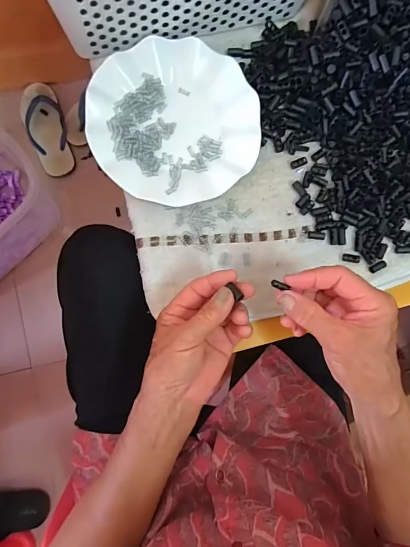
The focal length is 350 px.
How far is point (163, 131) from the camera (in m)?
0.379
